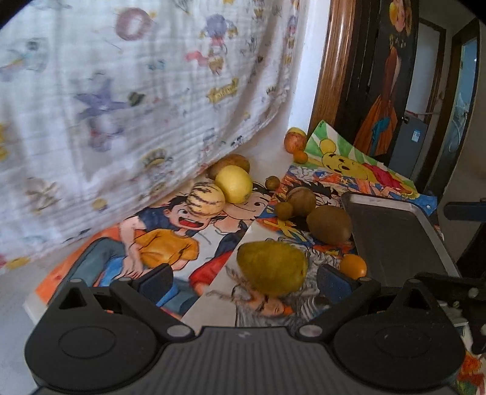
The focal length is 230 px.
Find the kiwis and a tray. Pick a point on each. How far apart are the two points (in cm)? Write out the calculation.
Kiwis: pixel (330, 224), depth ≈ 28.6 cm
Tray: pixel (392, 234), depth ≈ 33.1 cm
Gap in the image plane ≈ 14.5 cm
Depth gap = 33.1 - 28.6 = 4.5 cm
Straight-line distance = √(gap in the image plane² + depth gap²) = √(14.5² + 4.5²) = 15.2 cm
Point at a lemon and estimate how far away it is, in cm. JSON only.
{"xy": [234, 183], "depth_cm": 32.9}
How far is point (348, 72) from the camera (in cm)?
56.2
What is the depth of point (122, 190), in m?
0.209
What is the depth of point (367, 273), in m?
0.258
